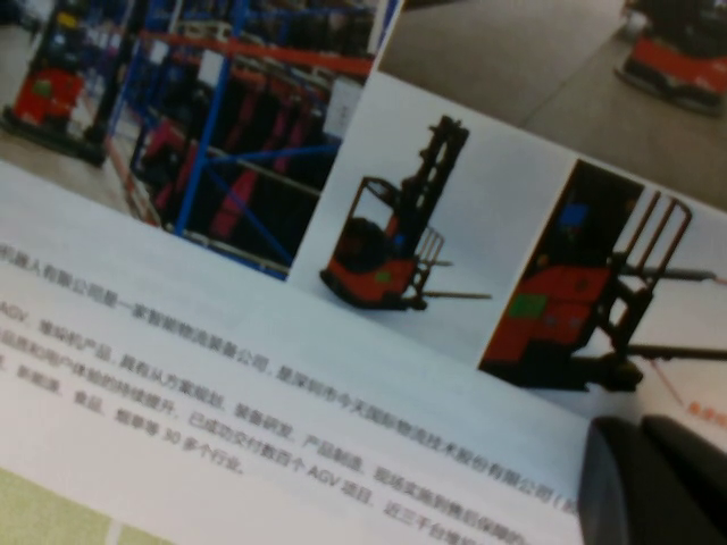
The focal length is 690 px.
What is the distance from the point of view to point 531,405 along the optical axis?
0.125 metres

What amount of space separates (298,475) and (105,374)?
0.043m

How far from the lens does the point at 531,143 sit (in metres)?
0.119

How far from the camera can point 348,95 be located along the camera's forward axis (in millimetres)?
122

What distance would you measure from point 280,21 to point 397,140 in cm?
2.9

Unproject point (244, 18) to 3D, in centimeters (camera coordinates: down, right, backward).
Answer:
(-4.8, -2.1, -12.3)

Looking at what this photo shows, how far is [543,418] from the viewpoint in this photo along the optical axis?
12.5 cm

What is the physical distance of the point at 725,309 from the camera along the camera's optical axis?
118mm

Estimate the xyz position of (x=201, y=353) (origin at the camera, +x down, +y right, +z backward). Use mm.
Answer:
(13, -31, -133)

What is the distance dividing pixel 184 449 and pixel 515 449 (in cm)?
6.4

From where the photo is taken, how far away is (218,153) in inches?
4.99

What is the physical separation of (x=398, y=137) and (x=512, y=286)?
0.109 feet

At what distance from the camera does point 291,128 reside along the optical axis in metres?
0.124

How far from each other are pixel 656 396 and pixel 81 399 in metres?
0.108

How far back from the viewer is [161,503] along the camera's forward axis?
13.9cm

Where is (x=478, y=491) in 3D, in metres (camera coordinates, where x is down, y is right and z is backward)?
(0.038, 0.022, -0.128)

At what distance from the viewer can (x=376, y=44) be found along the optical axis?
121 mm

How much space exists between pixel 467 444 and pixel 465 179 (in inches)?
1.91
